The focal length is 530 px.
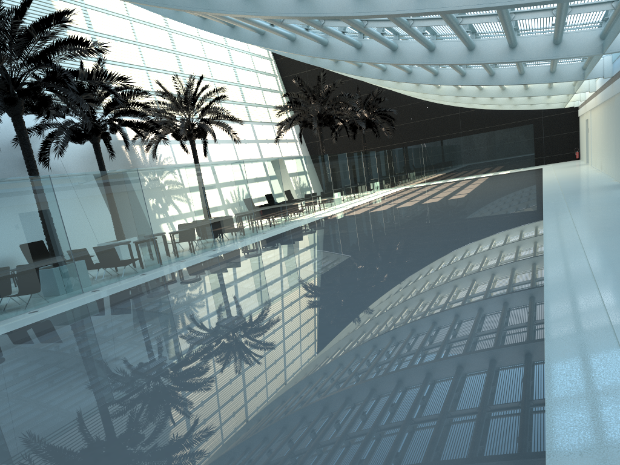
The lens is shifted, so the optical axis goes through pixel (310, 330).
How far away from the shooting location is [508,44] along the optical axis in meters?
12.6

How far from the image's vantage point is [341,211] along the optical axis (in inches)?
966

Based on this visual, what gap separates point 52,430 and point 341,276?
18.8 ft

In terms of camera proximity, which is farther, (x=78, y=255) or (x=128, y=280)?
(x=128, y=280)

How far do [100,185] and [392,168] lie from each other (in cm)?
2792

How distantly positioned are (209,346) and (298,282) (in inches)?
132

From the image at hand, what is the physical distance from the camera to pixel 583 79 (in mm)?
17210

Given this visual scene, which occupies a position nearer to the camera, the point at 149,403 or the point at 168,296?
the point at 149,403

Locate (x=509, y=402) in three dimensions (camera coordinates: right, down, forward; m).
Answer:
(1.41, 0.51, 3.74)

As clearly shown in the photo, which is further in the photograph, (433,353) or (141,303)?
(141,303)

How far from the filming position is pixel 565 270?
23.1ft

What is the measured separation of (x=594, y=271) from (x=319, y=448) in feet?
16.1

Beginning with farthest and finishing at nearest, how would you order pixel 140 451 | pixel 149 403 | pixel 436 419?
pixel 149 403
pixel 140 451
pixel 436 419

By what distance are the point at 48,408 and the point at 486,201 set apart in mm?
16121

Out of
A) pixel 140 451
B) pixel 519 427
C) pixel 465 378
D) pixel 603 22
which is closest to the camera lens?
pixel 519 427

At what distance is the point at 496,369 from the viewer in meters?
4.34

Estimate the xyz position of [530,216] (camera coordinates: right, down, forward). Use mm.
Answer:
(5307, -2748, 12694)

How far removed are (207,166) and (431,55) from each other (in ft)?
24.3

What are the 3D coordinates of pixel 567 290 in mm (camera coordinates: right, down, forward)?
(2991, -470, 6142)

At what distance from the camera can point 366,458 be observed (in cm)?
333

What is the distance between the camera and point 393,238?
1283 cm

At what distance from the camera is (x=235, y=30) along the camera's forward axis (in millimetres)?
14952

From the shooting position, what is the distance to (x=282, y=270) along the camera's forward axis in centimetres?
1097
